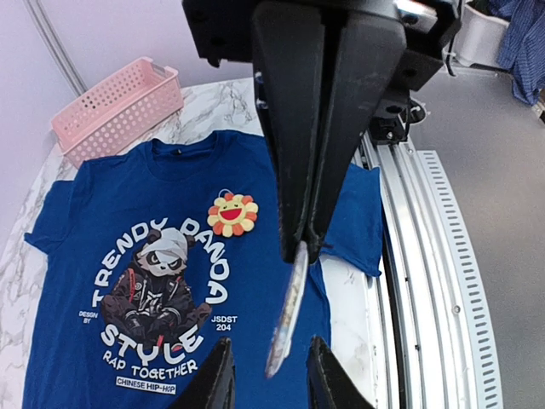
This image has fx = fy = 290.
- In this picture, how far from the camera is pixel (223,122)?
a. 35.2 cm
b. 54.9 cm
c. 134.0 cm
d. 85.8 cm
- b. 54.9 cm
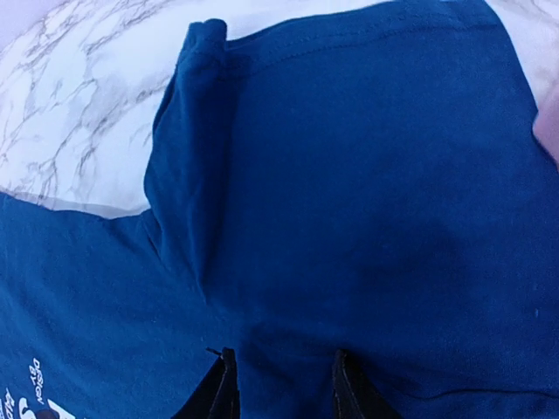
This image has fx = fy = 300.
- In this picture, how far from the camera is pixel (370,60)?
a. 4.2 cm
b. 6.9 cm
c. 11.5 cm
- c. 11.5 cm
